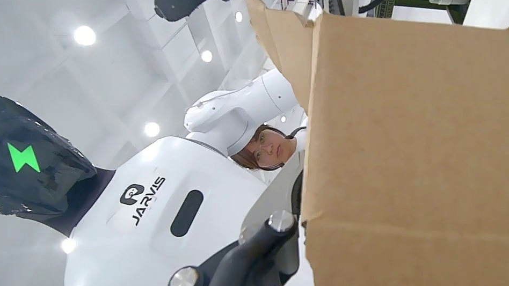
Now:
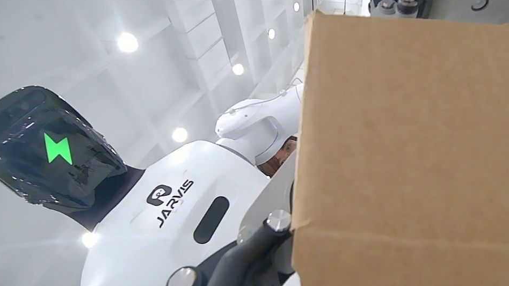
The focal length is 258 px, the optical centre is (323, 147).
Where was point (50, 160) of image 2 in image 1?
[17, 169]
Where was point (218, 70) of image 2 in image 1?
[185, 58]
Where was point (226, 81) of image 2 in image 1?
[195, 70]
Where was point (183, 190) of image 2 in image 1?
[155, 187]
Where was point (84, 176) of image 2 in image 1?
[52, 182]
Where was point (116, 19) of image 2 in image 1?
[70, 11]
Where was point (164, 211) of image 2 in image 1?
[138, 209]
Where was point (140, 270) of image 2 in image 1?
[122, 268]
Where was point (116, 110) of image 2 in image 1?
[80, 108]
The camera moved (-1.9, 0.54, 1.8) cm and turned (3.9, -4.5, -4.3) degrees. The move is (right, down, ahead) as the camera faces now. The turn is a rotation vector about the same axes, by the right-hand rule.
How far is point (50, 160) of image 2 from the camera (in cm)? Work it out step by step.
Same point in image 1: (17, 169)
Lens distortion: too large to triangulate
Depth by eye ~ 37.2 cm
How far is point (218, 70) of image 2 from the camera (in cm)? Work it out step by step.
Same point in image 1: (185, 58)
Lens distortion: small
Corrected for the turn = (185, 58) rotated by (-3.9, 4.5, 4.3) degrees = (219, 71)
Parallax in x = 219 - 218 = 1 px, too small to triangulate
Depth by eye ~ 483.7 cm
